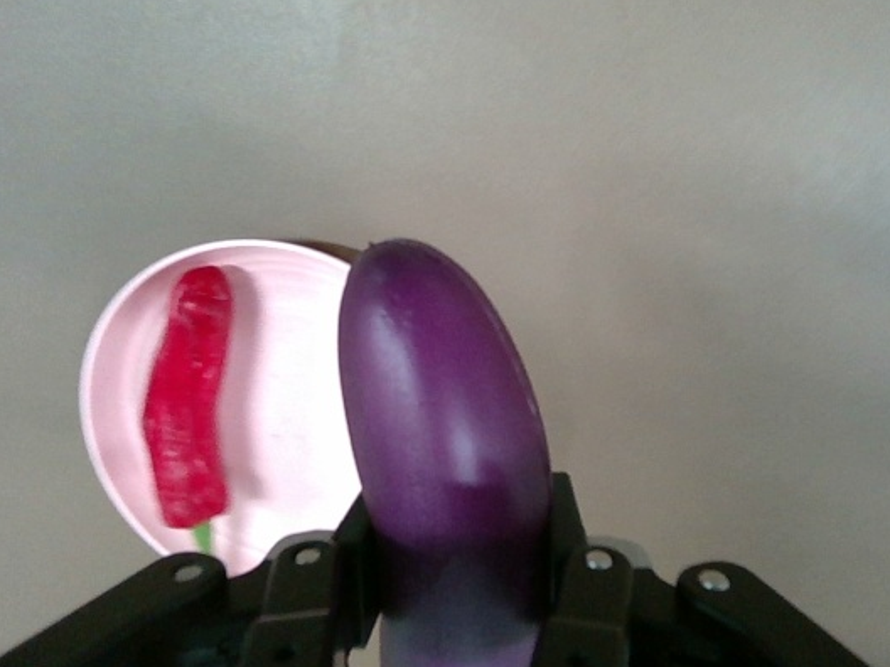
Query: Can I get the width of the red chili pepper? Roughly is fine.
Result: 3 cm
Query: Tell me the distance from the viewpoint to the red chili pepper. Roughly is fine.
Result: 31 cm
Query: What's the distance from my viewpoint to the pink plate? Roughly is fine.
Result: 34 cm
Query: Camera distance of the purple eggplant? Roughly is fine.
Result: 11 cm
